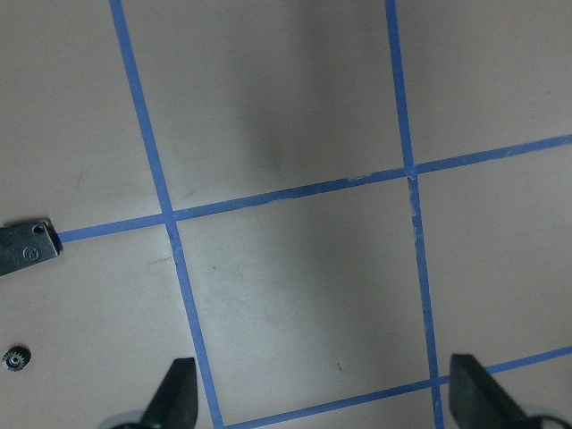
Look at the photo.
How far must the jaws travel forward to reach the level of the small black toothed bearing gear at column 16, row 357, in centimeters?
22.8
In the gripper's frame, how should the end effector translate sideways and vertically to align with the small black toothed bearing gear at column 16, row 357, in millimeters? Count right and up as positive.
-279, -107
